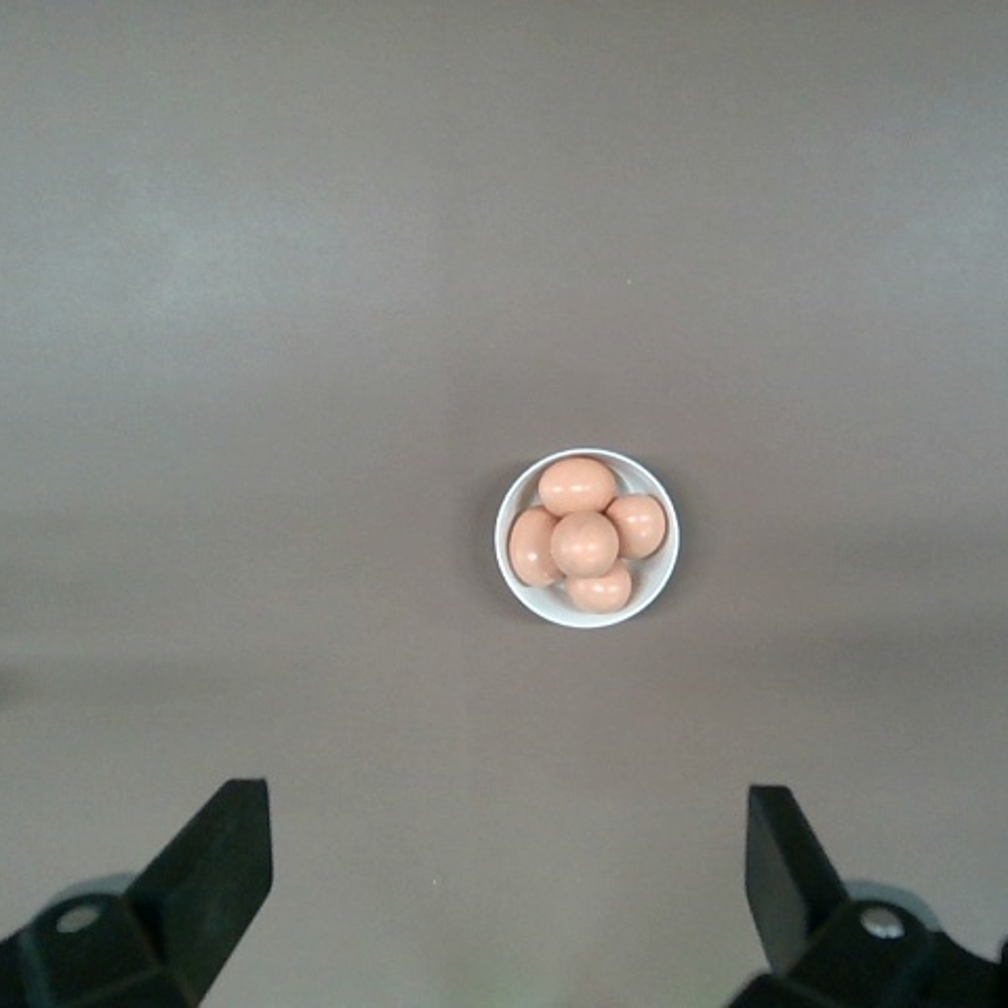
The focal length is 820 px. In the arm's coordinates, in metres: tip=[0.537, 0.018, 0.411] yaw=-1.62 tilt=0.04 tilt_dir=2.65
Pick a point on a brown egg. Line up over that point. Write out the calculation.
Brown egg: at (586, 543)
Going straight down, the gripper lands at: (556, 511)
Gap right in the image ≈ 0.019 m
Gap up in the image ≈ -0.017 m
Image right, in the arm's axes = (cos(yaw), sin(yaw)) = (cos(-1.62), sin(-1.62)) = (-0.049, -0.999)
Image up, in the arm's axes = (-sin(yaw), cos(yaw)) = (0.999, -0.049)
Move = gap right · image right + gap up · image up = 0.019 · (-0.049, -0.999) + (-0.017) · (0.999, -0.049) = (-0.018, -0.018) m
Goal = tip + move = (0.537, 0.018) + (-0.018, -0.018) = (0.519, 0.000) m
Distance to move = √((-0.018)² + (-0.018)²) = 0.025 m
Lined up before the move (within 0.02 m)? 0.025 ≥ 0.02, so no
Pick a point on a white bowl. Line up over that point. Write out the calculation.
White bowl: at (651, 571)
Going straight down, the gripper lands at: (556, 511)
Gap right in the image ≈ 0.062 m
Gap up in the image ≈ -0.043 m
Image right, in the arm's axes = (cos(yaw), sin(yaw)) = (cos(-1.62), sin(-1.62)) = (-0.049, -0.999)
Image up, in the arm's axes = (-sin(yaw), cos(yaw)) = (0.999, -0.049)
Move = gap right · image right + gap up · image up = 0.062 · (-0.049, -0.999) + (-0.043) · (0.999, -0.049) = (-0.046, -0.060) m
Goal = tip + move = (0.537, 0.018) + (-0.046, -0.060) = (0.491, -0.042) m
Distance to move = √((-0.046)² + (-0.060)²) = 0.076 m
Lined up before the move (within 0.02 m)? 0.076 ≥ 0.02, so no
